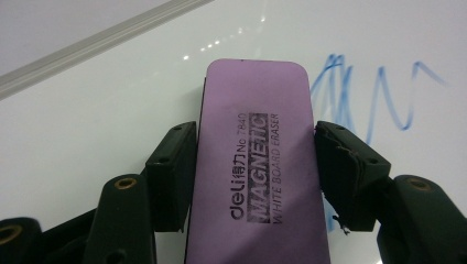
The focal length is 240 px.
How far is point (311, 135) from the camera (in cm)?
9.1
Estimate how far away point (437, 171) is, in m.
0.126
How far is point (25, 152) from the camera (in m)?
0.129
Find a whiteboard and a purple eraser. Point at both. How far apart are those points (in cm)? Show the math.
Whiteboard: pixel (86, 122), depth: about 13.7 cm
Purple eraser: pixel (258, 224), depth: about 7.7 cm
Offset across the image: about 9.9 cm
Depth offset = 13.7 - 7.7 = 6.0 cm
Distance = sqrt(offset across the image^2 + depth offset^2) = sqrt(9.9^2 + 6.0^2) = 11.6 cm
